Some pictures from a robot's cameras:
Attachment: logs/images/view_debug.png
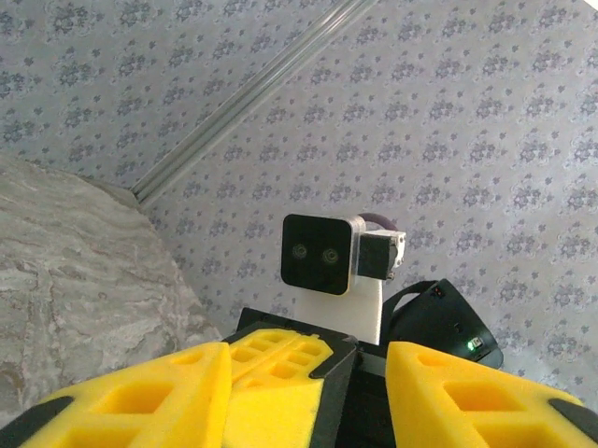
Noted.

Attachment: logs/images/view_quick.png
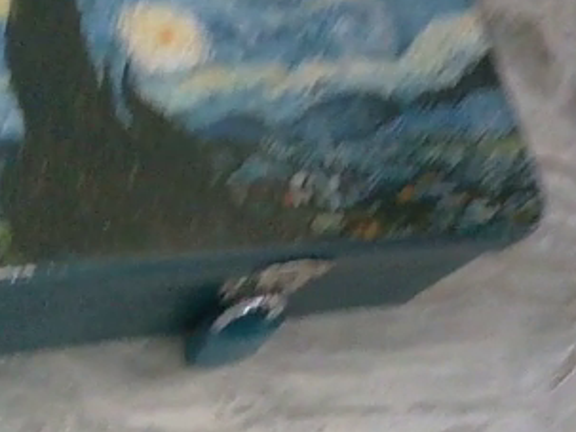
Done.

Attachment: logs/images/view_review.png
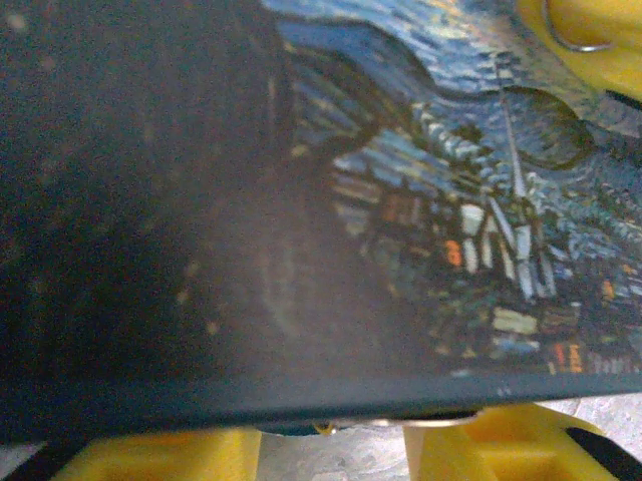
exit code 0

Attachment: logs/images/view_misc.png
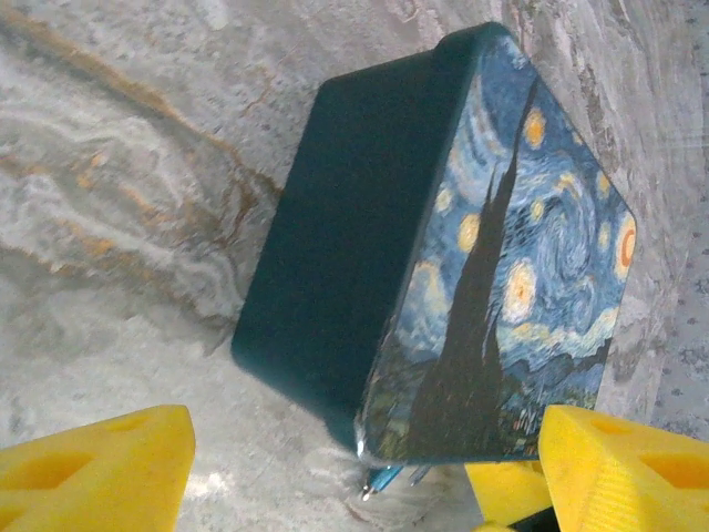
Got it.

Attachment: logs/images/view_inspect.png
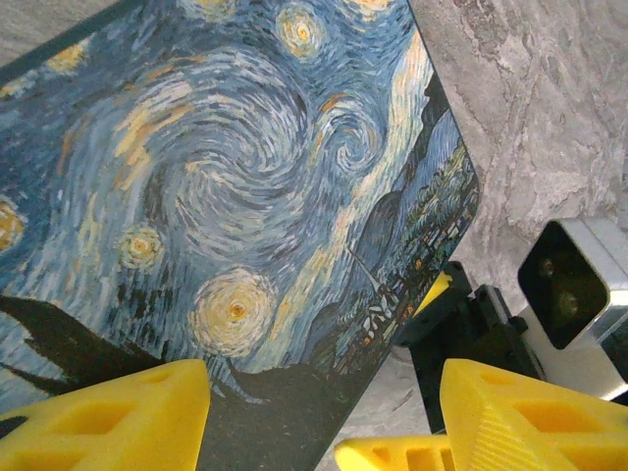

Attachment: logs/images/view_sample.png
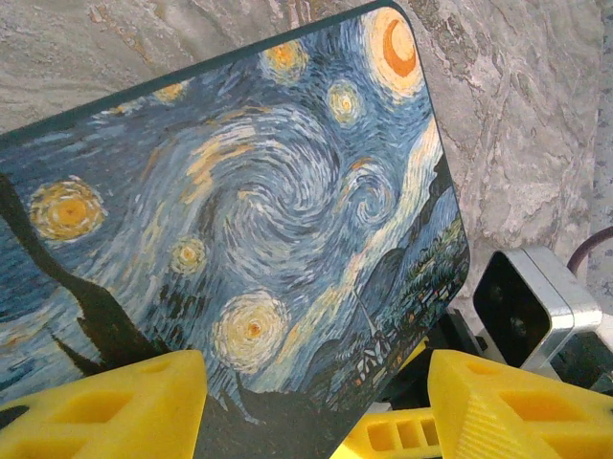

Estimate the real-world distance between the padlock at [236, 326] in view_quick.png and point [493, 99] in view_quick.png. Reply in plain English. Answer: Roughly 10.7 cm.
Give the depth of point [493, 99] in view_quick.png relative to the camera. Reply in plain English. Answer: Around 23.4 cm.
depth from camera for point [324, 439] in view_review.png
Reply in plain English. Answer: The camera is 10.9 cm from point [324, 439] in view_review.png.
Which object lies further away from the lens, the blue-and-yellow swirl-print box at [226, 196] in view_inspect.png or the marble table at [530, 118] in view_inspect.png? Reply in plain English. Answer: The more distant is the marble table.
